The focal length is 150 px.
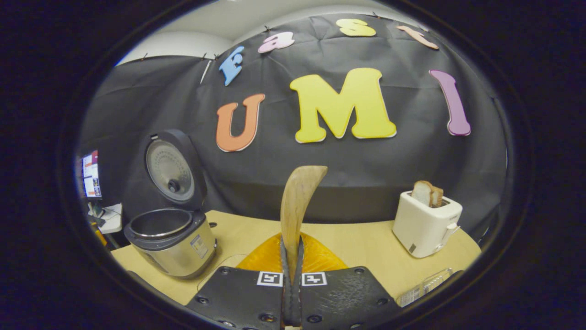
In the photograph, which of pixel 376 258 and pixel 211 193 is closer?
pixel 376 258

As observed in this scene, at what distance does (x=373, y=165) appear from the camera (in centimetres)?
46.7

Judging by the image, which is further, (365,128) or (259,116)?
(259,116)

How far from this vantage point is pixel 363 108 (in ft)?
1.448

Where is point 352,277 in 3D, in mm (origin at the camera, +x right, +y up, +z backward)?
(35, -64, -62)

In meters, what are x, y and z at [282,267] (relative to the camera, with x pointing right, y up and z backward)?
(-0.006, -0.067, -0.084)

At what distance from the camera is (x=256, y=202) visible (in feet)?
2.453

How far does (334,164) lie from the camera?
0.535 meters

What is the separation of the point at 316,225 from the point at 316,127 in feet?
1.439

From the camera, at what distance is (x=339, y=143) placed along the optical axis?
0.513 meters

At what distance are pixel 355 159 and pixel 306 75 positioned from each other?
0.465 meters

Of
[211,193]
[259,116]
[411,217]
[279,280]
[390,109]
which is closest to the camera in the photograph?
[279,280]

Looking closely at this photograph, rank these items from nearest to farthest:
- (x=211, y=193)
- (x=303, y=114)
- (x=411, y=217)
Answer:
(x=411, y=217) → (x=303, y=114) → (x=211, y=193)

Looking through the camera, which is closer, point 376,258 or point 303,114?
point 376,258

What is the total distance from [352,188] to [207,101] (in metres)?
1.131

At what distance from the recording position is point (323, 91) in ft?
1.644

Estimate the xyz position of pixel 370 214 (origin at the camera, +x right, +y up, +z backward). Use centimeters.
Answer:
(31.0, -15.7, -51.4)

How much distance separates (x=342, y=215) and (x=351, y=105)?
1.575ft

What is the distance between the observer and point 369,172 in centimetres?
47.8

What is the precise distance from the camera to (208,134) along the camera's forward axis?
86.4 centimetres

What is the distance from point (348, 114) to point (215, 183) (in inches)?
33.64

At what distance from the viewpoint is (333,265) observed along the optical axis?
84 millimetres

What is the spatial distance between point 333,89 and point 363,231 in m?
0.620
